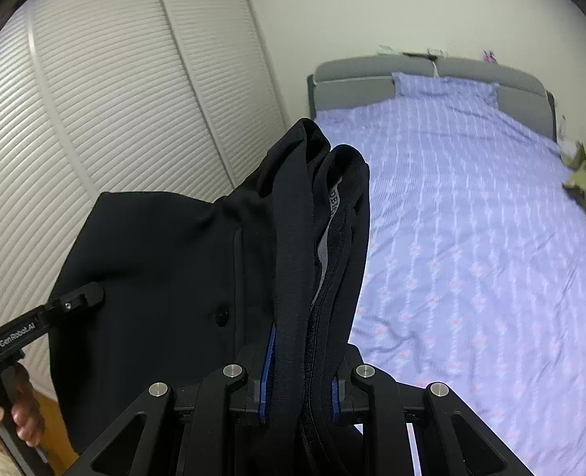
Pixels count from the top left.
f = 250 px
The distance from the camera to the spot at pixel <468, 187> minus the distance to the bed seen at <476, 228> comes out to 12 cm.
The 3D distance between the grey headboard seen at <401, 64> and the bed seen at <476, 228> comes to 140 cm.
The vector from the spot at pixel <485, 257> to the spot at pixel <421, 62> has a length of 152 cm.
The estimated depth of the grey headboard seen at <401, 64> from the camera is 126 cm.
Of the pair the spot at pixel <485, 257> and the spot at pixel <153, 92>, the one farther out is the spot at pixel <153, 92>.
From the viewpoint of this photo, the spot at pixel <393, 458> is 4 cm away.
